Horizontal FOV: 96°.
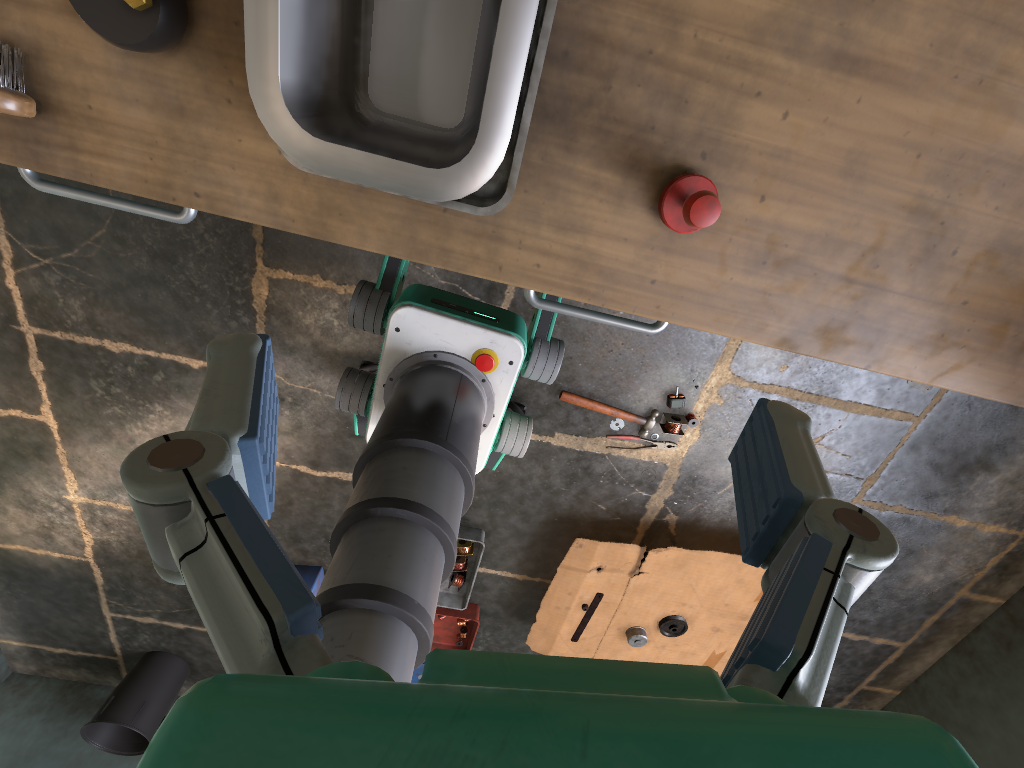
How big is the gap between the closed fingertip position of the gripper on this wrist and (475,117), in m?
0.222

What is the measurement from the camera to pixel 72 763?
1773mm

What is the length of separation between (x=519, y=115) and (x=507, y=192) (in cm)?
5.4

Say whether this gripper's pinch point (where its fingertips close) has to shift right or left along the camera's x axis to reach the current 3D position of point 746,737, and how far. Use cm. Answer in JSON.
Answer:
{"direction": "right", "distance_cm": 1.8}

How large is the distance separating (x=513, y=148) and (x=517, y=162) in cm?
3.5

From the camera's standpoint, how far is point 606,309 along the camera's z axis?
115.5 cm

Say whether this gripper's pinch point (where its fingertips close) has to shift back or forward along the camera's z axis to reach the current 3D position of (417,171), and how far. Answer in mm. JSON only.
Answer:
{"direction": "forward", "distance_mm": 95}

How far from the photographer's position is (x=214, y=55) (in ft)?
0.890

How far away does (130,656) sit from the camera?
1.899 metres

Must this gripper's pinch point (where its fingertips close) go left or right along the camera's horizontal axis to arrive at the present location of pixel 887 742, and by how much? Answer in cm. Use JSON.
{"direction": "right", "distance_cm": 3.1}

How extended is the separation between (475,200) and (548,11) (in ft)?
0.329

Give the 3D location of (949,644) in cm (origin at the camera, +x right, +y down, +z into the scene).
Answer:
(167.5, 99.7, 177.3)

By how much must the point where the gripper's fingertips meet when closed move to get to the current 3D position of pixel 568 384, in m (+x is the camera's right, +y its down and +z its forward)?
(0.151, -0.003, 1.132)

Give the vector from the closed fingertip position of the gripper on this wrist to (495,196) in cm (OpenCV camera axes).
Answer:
(-1.3, -12.6, 17.2)

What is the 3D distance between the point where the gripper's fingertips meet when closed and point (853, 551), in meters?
0.078

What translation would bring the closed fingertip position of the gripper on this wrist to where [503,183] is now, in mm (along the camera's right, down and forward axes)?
(-8, -134, 171)

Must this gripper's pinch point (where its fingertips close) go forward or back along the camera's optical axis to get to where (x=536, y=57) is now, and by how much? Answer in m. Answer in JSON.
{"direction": "forward", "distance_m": 0.109}

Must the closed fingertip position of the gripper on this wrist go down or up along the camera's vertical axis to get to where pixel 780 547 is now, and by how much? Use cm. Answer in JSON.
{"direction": "down", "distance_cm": 3.1}

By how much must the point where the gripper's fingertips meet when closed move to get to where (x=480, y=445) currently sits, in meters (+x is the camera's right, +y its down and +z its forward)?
(-0.061, 0.111, 0.743)

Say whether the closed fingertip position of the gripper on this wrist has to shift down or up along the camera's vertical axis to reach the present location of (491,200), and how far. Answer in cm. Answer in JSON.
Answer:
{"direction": "up", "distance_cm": 12.1}
